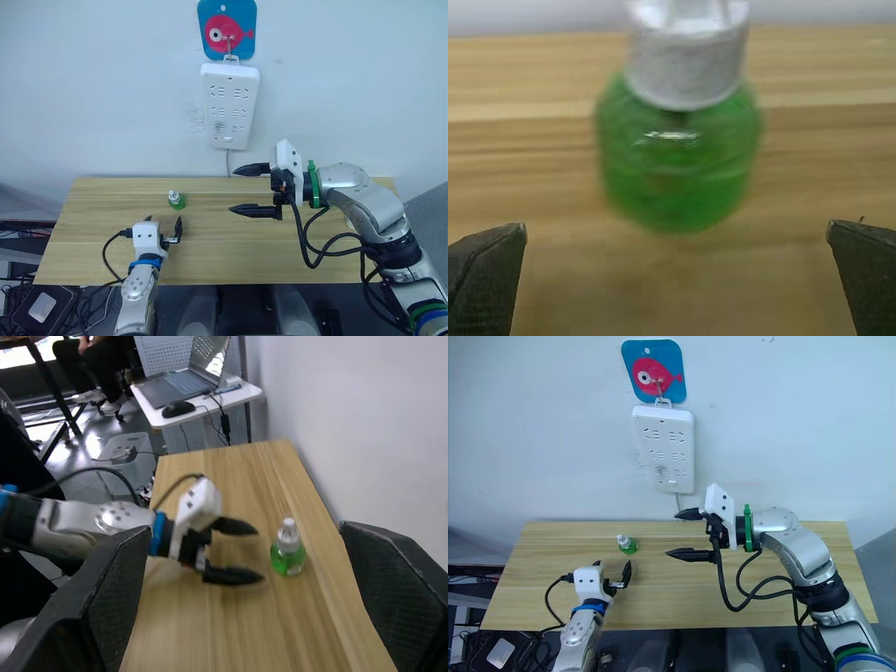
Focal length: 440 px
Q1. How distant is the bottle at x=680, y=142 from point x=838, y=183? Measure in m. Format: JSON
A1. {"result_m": 0.059}

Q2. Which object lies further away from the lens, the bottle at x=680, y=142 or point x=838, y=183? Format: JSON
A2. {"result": "point x=838, y=183"}

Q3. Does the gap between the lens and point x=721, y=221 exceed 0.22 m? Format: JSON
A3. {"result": false}

